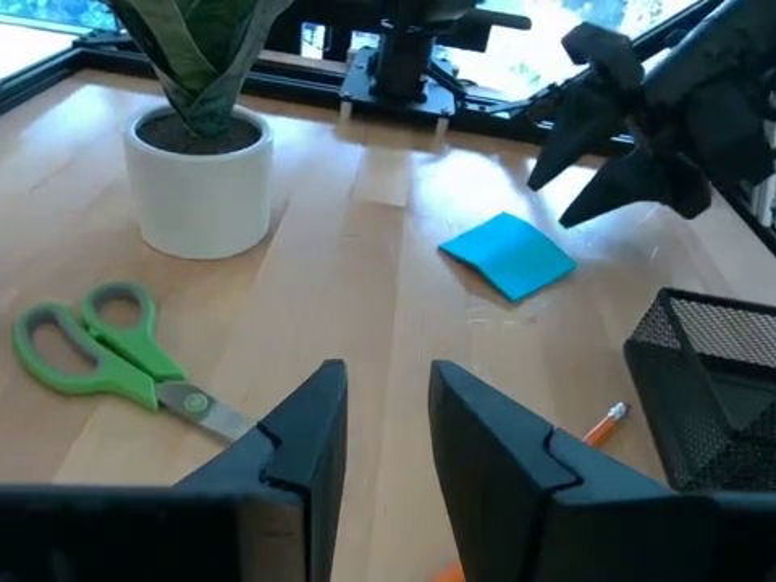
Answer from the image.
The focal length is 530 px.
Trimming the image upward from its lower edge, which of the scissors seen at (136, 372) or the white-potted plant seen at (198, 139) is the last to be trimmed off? The white-potted plant.
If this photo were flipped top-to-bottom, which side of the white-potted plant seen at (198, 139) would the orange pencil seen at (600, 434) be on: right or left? Right.
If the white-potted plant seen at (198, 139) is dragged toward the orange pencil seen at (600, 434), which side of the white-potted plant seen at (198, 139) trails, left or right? Left.
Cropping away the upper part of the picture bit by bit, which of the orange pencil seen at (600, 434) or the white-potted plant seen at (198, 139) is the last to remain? The orange pencil.
